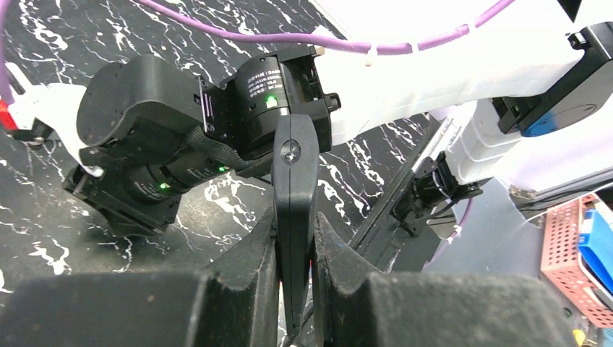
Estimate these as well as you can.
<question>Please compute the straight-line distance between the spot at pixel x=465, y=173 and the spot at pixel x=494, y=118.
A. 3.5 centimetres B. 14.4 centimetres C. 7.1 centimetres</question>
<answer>B</answer>
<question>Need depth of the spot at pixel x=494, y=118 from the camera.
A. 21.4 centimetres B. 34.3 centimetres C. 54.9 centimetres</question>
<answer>B</answer>
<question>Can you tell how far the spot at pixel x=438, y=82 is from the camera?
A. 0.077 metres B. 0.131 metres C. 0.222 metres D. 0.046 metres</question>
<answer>C</answer>
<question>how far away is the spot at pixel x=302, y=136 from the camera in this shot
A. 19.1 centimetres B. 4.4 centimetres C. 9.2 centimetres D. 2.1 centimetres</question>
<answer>C</answer>
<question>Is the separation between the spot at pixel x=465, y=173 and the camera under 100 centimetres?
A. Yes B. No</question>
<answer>A</answer>
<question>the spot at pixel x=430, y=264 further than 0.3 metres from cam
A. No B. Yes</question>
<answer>B</answer>
